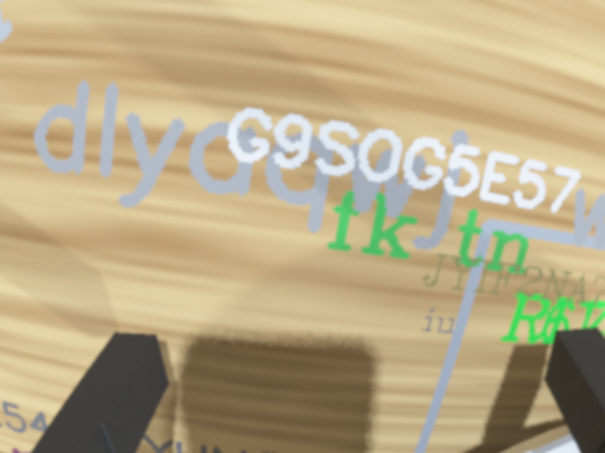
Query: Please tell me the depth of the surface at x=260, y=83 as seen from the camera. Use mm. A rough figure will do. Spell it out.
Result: one hundred millimetres
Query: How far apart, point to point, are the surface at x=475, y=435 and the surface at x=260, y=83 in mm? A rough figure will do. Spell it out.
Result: one hundred fifteen millimetres
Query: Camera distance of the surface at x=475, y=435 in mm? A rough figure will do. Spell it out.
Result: one hundred twenty-eight millimetres
